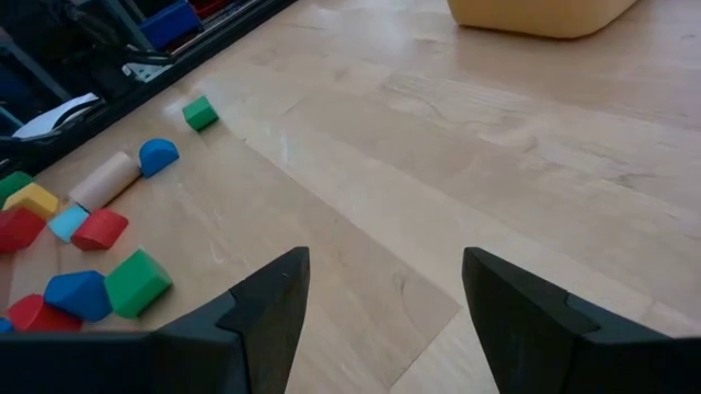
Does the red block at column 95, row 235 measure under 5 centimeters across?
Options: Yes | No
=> Yes
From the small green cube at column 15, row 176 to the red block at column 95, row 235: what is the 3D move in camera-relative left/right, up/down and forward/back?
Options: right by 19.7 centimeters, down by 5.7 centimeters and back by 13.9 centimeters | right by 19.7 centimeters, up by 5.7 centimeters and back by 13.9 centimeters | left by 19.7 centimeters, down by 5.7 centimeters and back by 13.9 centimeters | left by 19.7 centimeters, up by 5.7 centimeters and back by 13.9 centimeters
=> right by 19.7 centimeters, down by 5.7 centimeters and back by 13.9 centimeters
